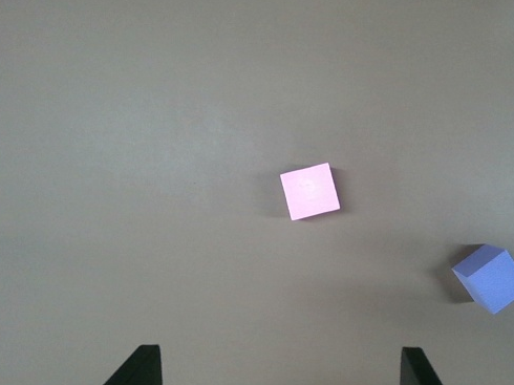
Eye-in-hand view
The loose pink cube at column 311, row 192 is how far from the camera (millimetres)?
513
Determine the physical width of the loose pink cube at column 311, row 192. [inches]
2.5
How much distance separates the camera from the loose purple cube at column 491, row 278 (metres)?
0.517
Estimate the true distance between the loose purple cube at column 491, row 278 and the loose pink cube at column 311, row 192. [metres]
0.255
